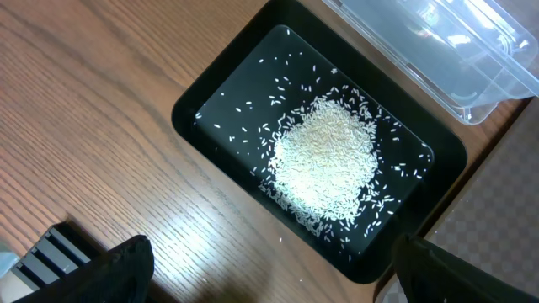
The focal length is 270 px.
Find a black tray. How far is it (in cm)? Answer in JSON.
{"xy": [285, 34], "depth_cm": 32.4}
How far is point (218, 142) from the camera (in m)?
0.310
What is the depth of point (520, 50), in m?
0.332
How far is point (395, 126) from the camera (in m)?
0.321
